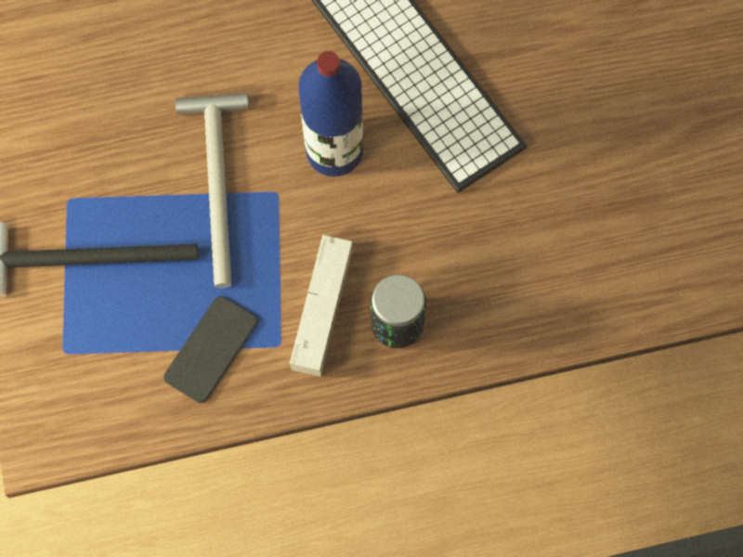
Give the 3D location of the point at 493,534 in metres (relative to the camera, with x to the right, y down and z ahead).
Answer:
(0.245, 0.513, 3.005)

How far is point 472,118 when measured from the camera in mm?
2298

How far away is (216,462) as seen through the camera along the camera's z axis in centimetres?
305.0

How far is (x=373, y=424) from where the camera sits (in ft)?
10.081

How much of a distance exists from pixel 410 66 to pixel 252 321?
0.471m

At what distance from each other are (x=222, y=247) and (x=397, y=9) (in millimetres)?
474

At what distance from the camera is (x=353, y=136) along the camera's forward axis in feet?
7.106

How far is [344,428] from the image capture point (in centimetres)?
307.1

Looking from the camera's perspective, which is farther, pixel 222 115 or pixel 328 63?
pixel 222 115

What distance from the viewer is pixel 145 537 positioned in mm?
3006

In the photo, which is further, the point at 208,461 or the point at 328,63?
the point at 208,461

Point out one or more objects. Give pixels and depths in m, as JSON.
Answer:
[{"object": "hammer", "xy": [215, 171], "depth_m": 2.261}, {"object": "jar", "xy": [397, 311], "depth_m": 2.088}]

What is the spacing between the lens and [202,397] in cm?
217.4

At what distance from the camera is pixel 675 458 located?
3050mm

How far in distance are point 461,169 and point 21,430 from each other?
2.477 feet

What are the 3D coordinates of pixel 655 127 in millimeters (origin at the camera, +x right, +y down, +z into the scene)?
(437, -232, 2308)

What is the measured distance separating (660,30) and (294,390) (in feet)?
2.660

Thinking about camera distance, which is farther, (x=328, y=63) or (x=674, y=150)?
(x=674, y=150)
